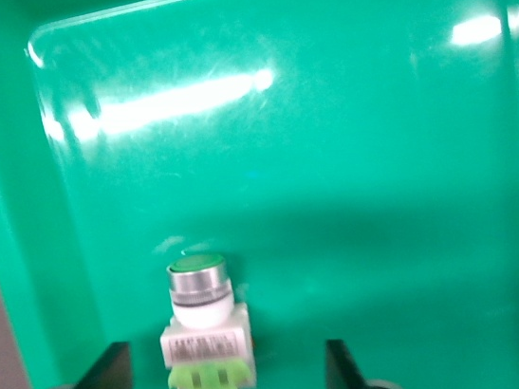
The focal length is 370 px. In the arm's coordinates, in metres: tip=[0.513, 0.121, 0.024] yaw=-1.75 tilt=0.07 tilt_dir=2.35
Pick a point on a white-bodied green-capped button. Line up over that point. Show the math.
White-bodied green-capped button: at (202, 324)
Spot straight below the gripper: (229, 367)
Error right in the image ≈ -0.011 m
Error up in the image ≈ 0.021 m
Image right, in the arm's axes = (cos(yaw), sin(yaw)) = (cos(-1.75), sin(-1.75)) = (-0.178, -0.984)
Image up, in the arm's axes = (-sin(yaw), cos(yaw)) = (0.984, -0.178)
Move = error right × image right + error up × image up = -0.011 × (-0.178, -0.984) + 0.021 × (0.984, -0.178) = (0.023, 0.007) m
New position = tip + move = (0.513, 0.121) + (0.023, 0.007) = (0.536, 0.128) m
Length of the move = √(0.023² + 0.007²) = 0.024 m
Already lined up (within 0.02 m)? 0.024 ≥ 0.02, so no
